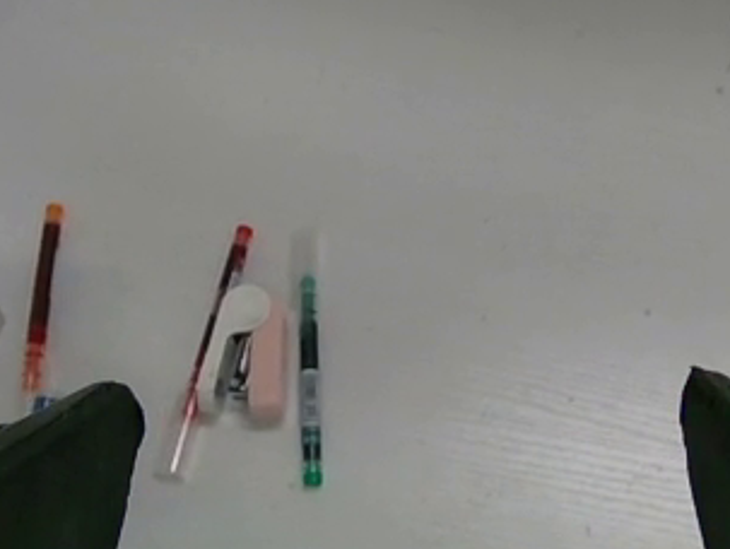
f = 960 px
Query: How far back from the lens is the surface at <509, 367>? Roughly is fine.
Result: roughly 487 millimeters
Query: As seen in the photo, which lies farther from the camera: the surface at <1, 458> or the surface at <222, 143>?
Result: the surface at <222, 143>
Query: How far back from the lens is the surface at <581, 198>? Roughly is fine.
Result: roughly 526 millimeters
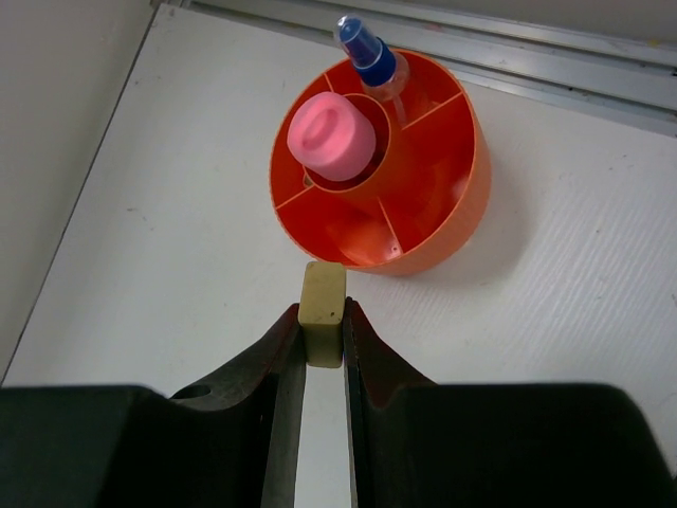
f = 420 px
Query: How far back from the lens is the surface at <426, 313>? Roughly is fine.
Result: roughly 336 millimeters
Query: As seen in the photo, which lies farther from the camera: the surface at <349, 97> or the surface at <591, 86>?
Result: the surface at <591, 86>
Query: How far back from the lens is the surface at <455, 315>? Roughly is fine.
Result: roughly 326 millimeters
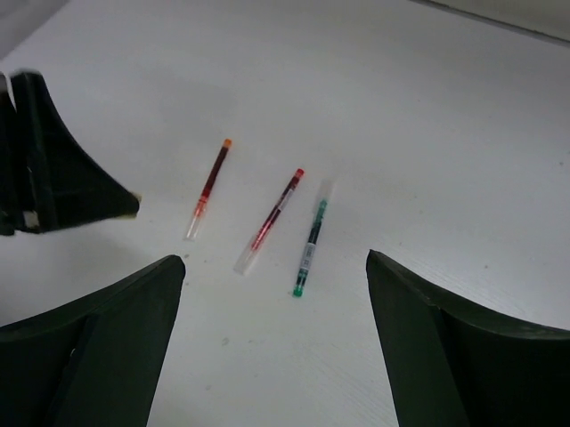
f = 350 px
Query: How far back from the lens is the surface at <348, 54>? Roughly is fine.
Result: roughly 494 millimeters
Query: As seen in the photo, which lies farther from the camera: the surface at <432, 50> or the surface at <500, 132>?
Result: the surface at <432, 50>
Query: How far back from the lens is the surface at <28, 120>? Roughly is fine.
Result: roughly 212 millimeters
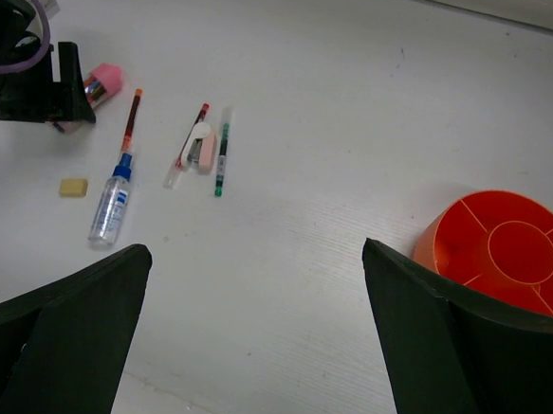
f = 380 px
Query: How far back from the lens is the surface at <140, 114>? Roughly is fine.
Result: roughly 558 millimeters
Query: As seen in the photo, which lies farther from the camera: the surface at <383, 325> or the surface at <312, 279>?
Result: the surface at <312, 279>
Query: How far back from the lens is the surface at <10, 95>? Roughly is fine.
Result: roughly 404 millimeters
